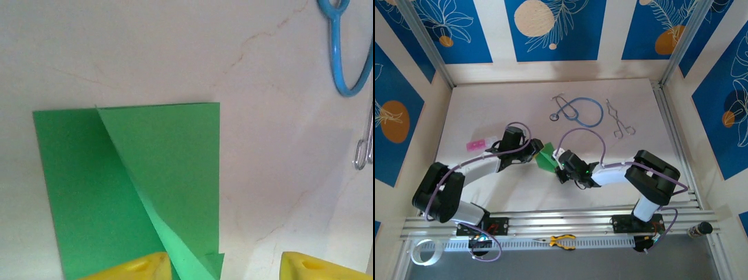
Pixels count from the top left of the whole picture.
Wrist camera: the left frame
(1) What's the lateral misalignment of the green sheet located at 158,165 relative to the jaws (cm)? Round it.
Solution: 4 cm left
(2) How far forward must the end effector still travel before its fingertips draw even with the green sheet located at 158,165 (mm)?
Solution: 63 mm
